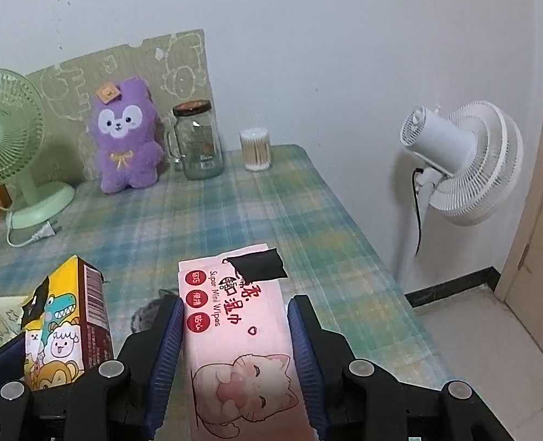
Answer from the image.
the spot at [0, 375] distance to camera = 4.0 in.
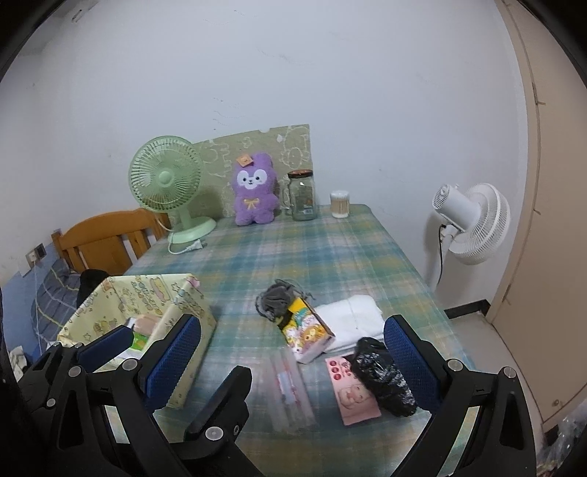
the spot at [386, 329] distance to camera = 4.3 in.
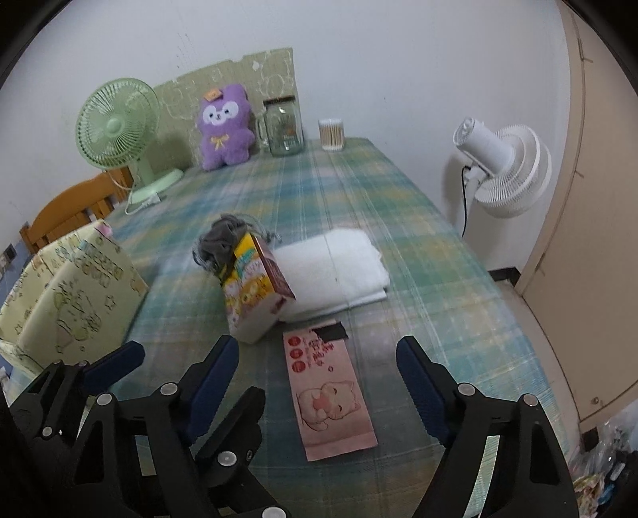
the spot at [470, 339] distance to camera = 5.9 in.
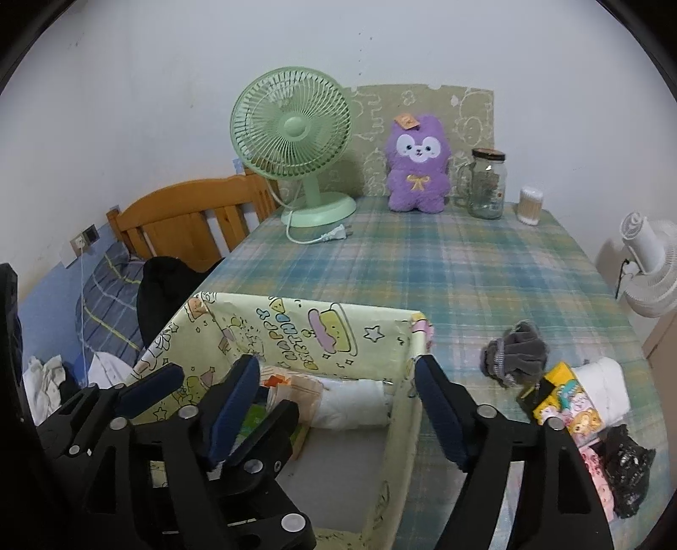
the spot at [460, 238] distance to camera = 16.1 in.
